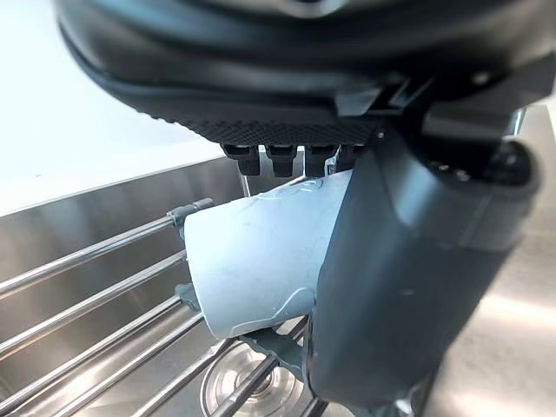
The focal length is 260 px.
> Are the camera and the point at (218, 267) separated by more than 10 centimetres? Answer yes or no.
No
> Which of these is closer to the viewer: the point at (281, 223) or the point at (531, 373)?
The point at (281, 223)
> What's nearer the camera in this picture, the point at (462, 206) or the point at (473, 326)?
The point at (462, 206)
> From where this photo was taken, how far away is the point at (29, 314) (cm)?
23 centimetres
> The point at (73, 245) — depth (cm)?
26 centimetres
